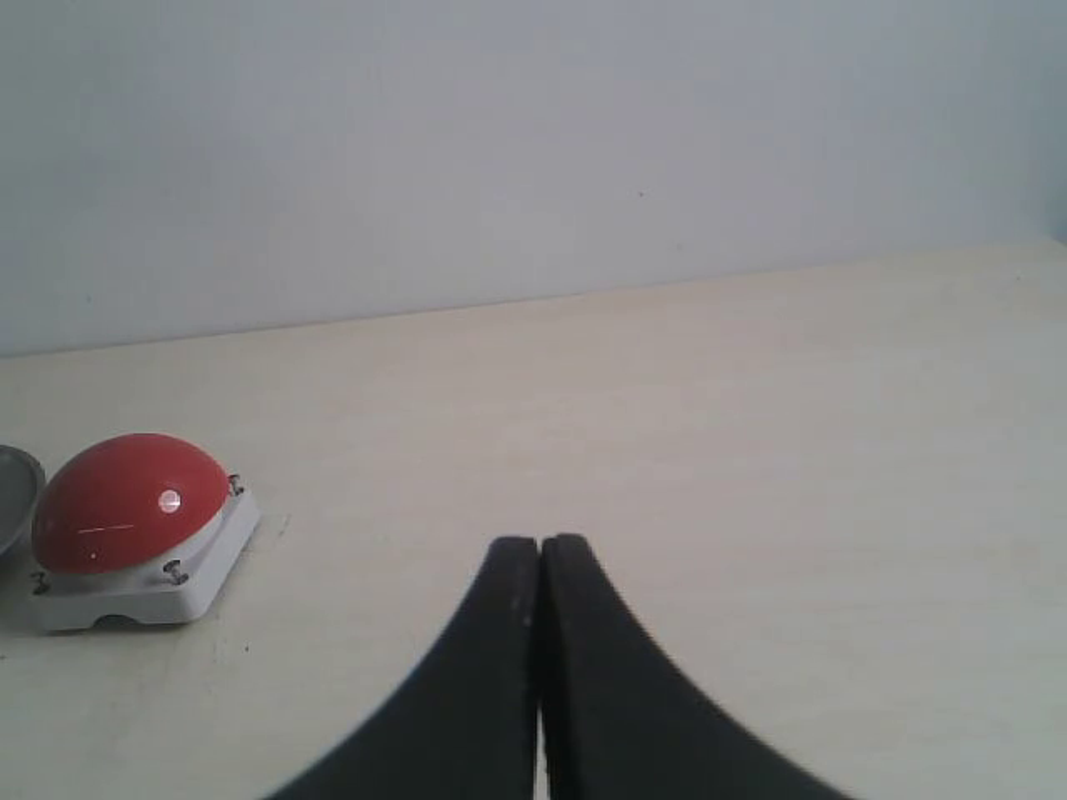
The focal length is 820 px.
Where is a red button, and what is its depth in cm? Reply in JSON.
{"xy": [130, 502], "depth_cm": 38.6}
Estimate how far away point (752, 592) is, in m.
0.37
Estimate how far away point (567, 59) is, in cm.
57.2
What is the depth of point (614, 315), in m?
0.64
